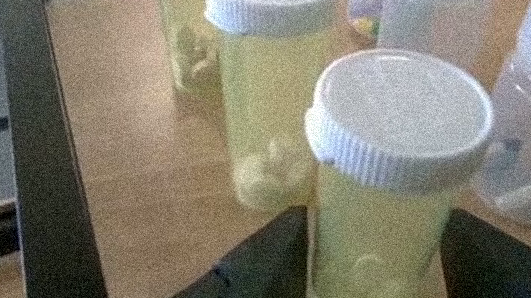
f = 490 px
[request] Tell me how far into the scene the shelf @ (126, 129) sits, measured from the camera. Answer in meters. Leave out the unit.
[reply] 0.161
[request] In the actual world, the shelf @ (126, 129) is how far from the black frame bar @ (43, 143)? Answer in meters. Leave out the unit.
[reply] 0.050
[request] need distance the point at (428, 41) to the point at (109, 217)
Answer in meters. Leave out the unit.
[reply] 0.105
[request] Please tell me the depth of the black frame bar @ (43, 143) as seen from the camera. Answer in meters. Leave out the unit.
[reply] 0.111
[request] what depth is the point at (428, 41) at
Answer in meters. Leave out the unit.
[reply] 0.147
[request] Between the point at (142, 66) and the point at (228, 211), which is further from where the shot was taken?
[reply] point at (142, 66)
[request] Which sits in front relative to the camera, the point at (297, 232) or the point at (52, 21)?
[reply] point at (297, 232)
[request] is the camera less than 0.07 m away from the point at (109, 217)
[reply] no
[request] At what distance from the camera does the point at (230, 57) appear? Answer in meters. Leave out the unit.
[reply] 0.106
